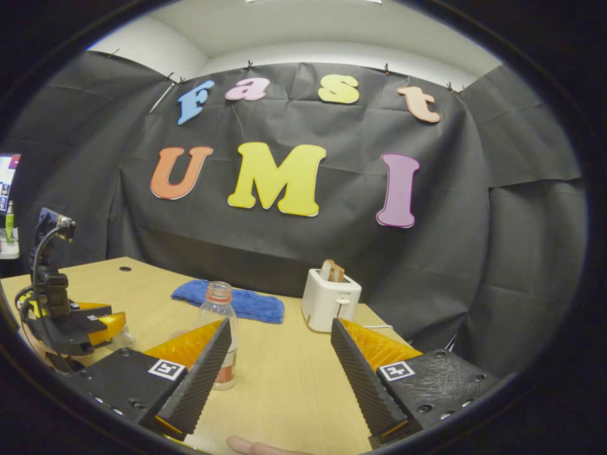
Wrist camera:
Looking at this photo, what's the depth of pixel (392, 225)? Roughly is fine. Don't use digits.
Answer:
twenty-six inches
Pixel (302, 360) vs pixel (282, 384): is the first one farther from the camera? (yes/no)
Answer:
yes
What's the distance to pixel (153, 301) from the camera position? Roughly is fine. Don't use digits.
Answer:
eighteen inches
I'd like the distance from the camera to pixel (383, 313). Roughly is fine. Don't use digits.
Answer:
twenty-six inches
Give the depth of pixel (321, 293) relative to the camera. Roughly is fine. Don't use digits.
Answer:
nineteen inches
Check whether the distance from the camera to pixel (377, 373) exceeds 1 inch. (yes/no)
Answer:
yes
